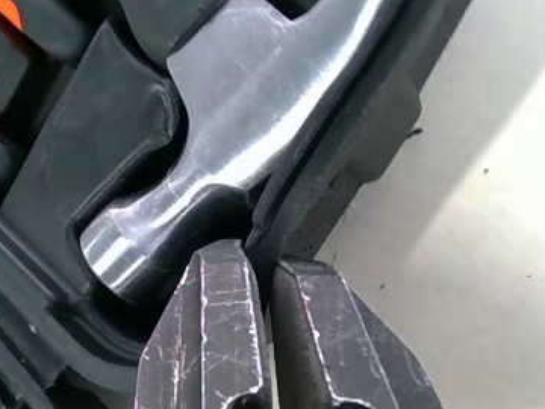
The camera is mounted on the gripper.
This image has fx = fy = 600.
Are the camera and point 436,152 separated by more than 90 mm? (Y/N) Y
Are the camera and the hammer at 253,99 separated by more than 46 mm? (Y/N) Y
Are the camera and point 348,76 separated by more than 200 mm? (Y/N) N
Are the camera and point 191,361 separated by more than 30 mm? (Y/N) Y
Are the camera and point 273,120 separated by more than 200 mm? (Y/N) N
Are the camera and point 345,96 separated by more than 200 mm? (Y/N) N
